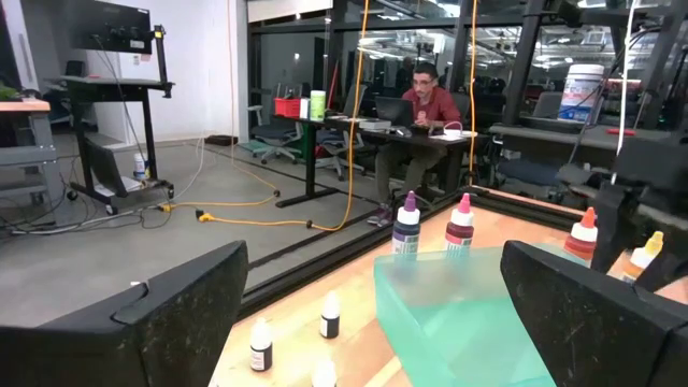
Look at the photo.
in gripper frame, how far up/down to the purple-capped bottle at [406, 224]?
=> down: 12.8 centimetres
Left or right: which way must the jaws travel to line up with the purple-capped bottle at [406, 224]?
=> right
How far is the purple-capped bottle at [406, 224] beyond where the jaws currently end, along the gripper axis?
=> 30.9 centimetres
